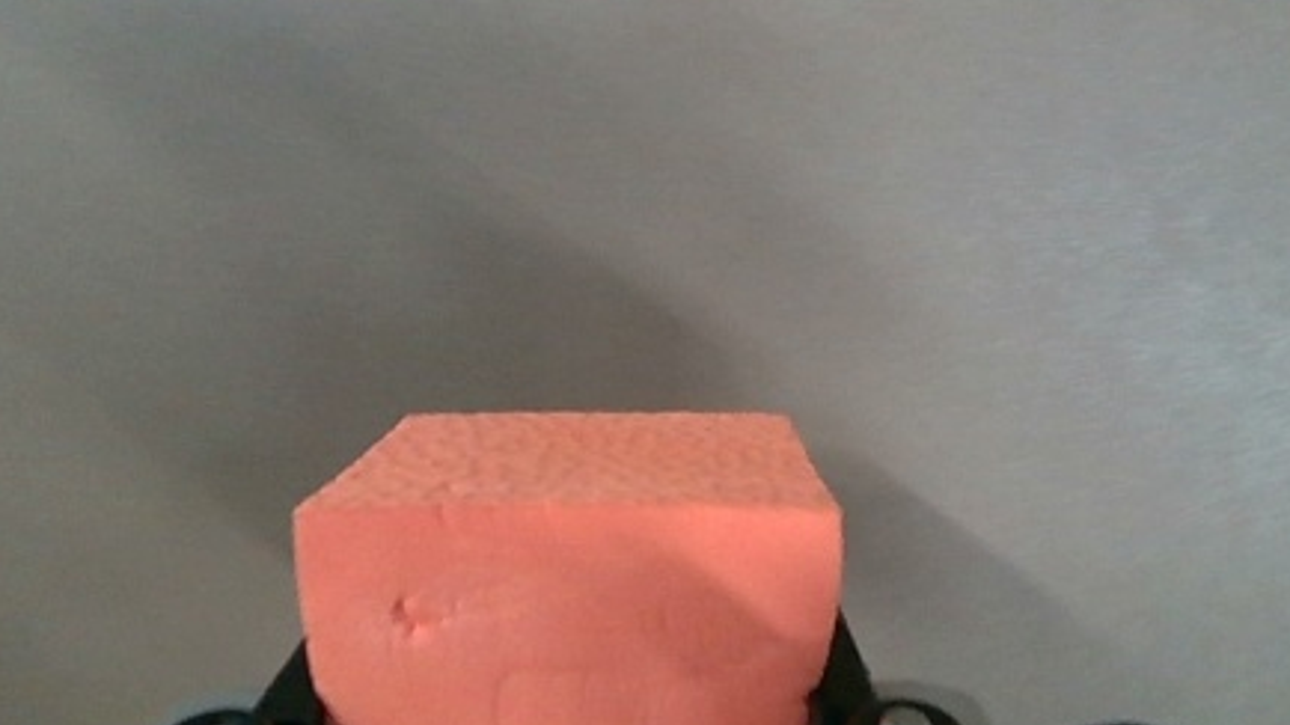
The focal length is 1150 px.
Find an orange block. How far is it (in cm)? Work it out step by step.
Location: (569, 616)
Edge pixels: (310, 659), (824, 659)
Apparent size = 824 - 310 = 514 px
Actual size ≈ 5.5 cm
Distance = focal length · actual size / apparent size = 1150 · 5.5 / 514 = 12.3 cm
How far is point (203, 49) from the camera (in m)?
0.23
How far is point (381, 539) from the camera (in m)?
0.12
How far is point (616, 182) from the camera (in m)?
0.22
